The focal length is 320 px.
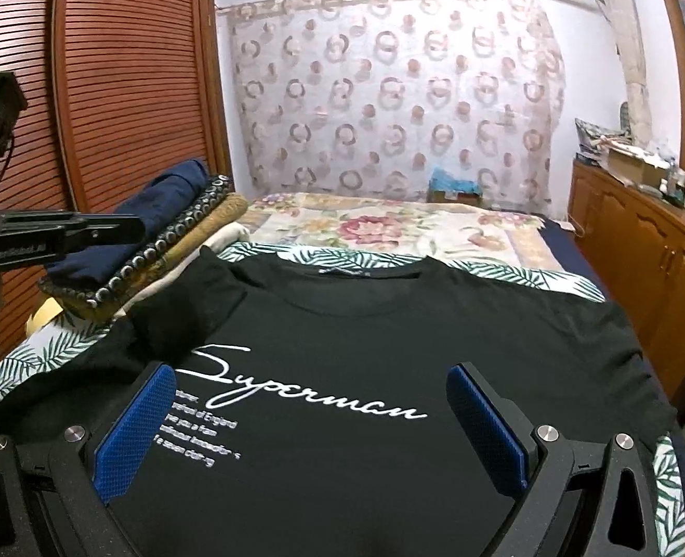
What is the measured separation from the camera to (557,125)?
4.997 feet

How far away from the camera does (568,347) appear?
0.295m

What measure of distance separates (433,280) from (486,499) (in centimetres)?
29.2

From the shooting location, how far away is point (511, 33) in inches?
51.54

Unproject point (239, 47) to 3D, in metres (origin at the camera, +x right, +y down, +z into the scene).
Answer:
(-0.680, -1.585, 1.739)

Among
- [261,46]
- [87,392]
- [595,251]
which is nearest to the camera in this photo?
[87,392]

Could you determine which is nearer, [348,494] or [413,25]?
[348,494]

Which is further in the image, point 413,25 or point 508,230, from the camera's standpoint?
point 413,25

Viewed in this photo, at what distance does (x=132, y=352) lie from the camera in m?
0.293

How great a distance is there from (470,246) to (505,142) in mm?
1084

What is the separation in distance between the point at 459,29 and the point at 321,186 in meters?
1.438

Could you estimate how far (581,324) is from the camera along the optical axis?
1.103ft

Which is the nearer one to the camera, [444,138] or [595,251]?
[595,251]

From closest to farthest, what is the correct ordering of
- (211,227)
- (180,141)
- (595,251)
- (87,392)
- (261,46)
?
(87,392) < (211,227) < (180,141) < (595,251) < (261,46)

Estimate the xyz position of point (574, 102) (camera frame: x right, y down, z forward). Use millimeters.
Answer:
(1480, -1069, 1406)

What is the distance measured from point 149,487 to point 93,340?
0.216 metres

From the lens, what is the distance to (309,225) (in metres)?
1.291

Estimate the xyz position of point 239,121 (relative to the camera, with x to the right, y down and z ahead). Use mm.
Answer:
(-731, -1131, 2080)

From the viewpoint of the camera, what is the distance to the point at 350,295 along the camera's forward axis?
410 mm

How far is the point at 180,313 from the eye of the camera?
327mm

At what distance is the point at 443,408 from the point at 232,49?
95.05 inches

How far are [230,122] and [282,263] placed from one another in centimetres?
197.9

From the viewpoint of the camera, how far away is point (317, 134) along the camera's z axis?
2.021 meters
